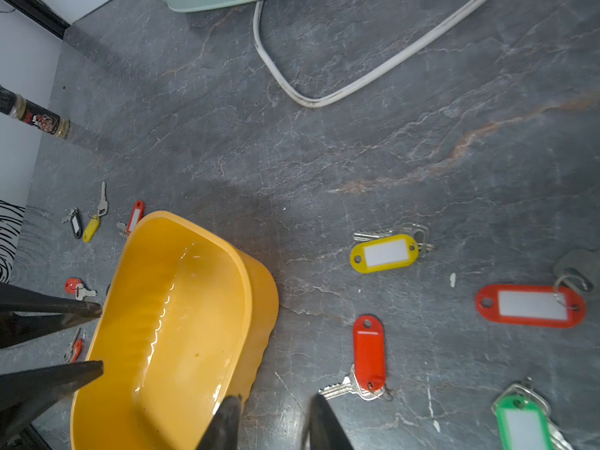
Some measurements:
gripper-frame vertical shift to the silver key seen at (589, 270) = up 0.007 meters
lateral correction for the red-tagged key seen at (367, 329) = right
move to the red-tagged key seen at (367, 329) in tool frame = right 0.069 meters, down 0.058 meters, forward 0.097 meters
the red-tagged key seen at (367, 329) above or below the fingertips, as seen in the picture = above
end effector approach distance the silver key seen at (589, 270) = 0.070 meters
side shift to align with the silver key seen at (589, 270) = right 0.175 meters
